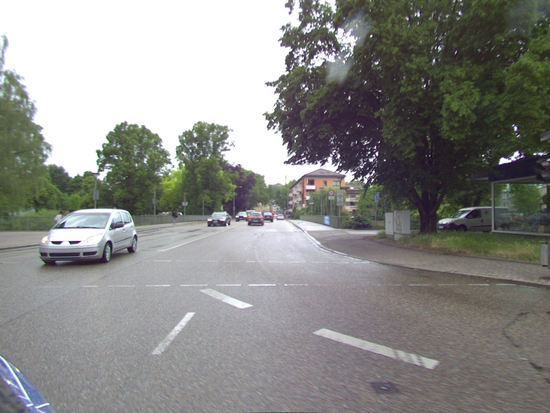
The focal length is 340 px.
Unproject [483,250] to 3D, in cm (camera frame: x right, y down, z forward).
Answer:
(690, 142, 1115)

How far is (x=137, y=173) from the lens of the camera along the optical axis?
69666 mm

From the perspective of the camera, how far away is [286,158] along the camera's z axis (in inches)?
660

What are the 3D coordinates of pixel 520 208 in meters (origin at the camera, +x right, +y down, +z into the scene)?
(23.63, 0.13, 32.22)

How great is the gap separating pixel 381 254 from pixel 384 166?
6471 mm

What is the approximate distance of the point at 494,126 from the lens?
40.6 ft

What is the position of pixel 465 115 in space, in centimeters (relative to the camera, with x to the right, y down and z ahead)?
(596, -276, 1050)

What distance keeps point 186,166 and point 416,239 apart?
69.7 m

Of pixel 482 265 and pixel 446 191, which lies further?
pixel 446 191

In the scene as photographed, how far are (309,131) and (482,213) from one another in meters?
14.7

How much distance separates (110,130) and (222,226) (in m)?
55.4

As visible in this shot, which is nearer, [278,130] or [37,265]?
[37,265]

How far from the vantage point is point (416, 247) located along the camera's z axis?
13036mm

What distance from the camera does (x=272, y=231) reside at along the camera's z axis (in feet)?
76.6

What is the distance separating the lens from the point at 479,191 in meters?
28.5

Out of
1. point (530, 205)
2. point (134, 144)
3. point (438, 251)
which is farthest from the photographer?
point (134, 144)

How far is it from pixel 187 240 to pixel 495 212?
17976 mm

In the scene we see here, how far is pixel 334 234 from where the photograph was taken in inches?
800

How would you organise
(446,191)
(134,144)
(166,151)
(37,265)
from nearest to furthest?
(37,265) → (446,191) → (134,144) → (166,151)

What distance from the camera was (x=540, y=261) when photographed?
31.2 feet

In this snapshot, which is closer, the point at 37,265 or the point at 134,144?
the point at 37,265

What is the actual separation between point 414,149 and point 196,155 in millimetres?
72610

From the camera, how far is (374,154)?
17.5 metres
